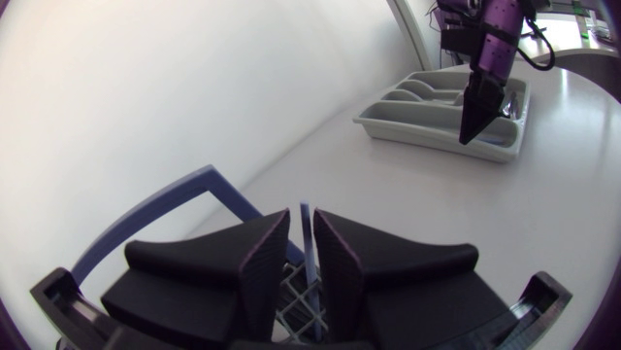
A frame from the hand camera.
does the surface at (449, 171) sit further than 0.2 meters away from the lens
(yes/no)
yes
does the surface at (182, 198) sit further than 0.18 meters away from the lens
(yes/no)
no
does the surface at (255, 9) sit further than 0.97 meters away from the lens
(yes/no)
no
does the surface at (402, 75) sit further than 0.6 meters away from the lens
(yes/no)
yes
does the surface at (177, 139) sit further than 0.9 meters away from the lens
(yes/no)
no
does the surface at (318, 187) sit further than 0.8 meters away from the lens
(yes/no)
no
